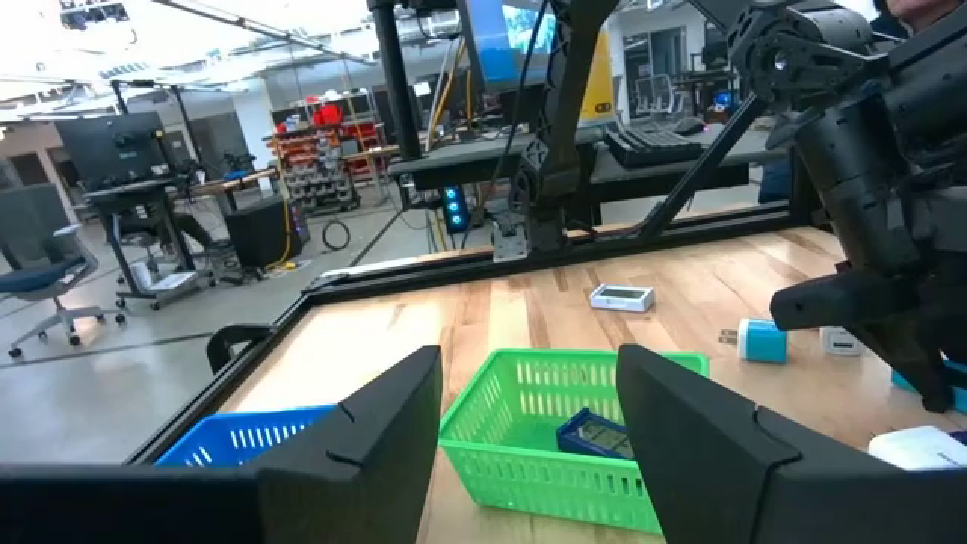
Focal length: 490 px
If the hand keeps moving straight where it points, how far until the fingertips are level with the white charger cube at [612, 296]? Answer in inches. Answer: 15.8
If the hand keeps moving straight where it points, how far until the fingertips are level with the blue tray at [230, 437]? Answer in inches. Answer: 7.5
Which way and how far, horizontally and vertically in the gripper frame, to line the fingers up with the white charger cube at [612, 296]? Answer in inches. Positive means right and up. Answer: (4.9, -5.9)
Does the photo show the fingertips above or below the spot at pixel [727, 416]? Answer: above
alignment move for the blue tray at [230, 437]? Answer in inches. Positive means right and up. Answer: (-7.7, -6.8)
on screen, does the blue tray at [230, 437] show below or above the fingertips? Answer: below
